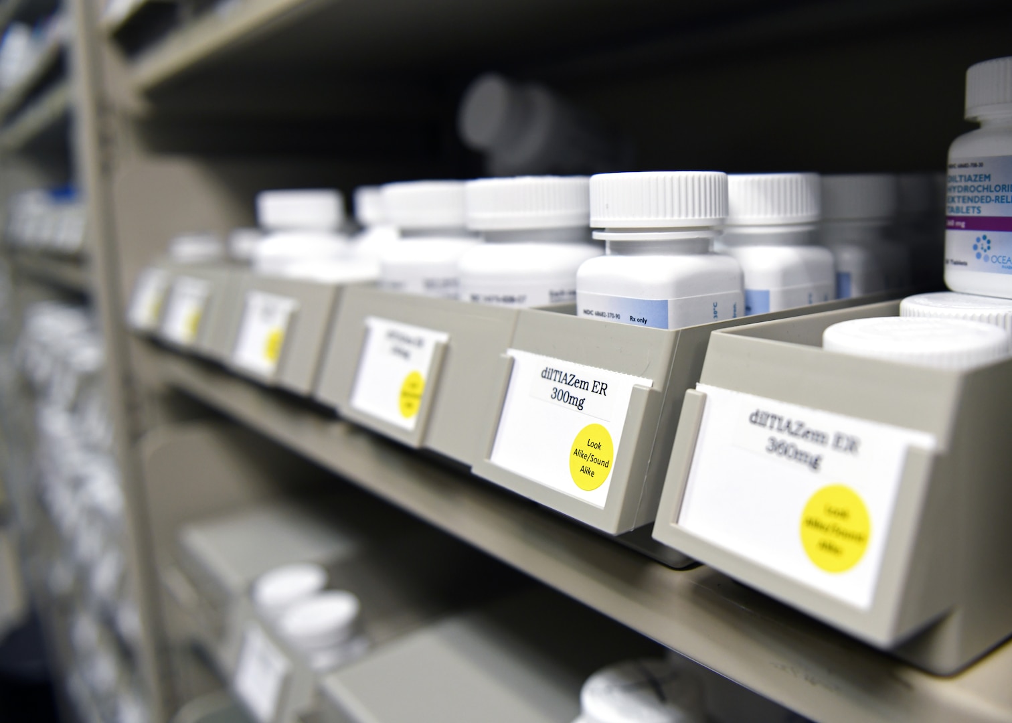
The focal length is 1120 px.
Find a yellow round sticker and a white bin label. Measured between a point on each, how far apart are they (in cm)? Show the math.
Yellow round sticker: at (835, 529), depth: about 25.0 cm
White bin label: at (798, 489), depth: about 25.7 cm
Gap across the image: about 1.0 cm
Depth gap = 25.7 - 25.0 = 0.7 cm
Total distance = sqrt(gap across the image^2 + depth gap^2) = sqrt(1.0^2 + 0.7^2) = 1.2 cm
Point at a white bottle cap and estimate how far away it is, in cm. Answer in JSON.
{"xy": [658, 199], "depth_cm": 31.6}
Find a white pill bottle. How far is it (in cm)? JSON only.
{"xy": [659, 250], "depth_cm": 32.4}
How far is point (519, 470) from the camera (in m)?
0.33
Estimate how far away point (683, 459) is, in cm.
27.9
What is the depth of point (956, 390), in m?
0.24
